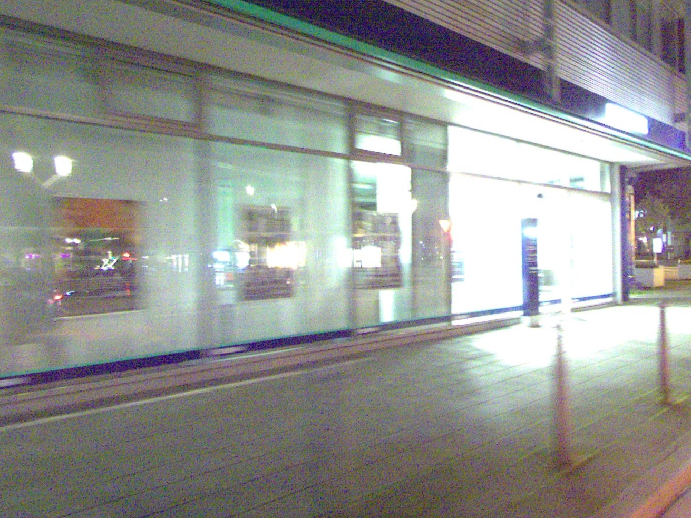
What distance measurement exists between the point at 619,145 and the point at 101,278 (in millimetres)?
10535

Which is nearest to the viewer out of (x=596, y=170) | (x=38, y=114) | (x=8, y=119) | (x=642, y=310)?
(x=38, y=114)

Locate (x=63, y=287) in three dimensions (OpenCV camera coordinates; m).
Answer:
(-2.82, 0.28, 5.26)

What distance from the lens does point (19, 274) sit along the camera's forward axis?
5.09 m

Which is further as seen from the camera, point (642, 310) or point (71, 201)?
point (642, 310)

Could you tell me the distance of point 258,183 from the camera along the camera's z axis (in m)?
7.02

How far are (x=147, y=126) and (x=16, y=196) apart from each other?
4.46 ft

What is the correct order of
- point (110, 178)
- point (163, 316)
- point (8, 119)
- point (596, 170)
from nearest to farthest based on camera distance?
1. point (8, 119)
2. point (110, 178)
3. point (163, 316)
4. point (596, 170)

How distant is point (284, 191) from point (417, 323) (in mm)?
2851

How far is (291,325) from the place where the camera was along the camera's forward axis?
290 inches

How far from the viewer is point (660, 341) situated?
7659 mm

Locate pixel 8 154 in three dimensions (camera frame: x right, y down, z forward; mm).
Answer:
(-3293, -989, 5119)

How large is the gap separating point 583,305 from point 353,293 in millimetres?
6461

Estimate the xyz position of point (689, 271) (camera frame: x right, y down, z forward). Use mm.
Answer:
(15700, 524, 23769)

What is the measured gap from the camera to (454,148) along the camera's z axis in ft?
33.9

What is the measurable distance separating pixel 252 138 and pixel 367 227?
2227 mm

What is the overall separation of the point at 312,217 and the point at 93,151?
3.03 m

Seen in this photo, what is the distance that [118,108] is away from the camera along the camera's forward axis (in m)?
5.81

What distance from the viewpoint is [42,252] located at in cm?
497

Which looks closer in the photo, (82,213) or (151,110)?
(82,213)

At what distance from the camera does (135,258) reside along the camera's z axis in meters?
5.74

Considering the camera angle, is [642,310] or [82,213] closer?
[82,213]

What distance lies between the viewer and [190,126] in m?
5.66
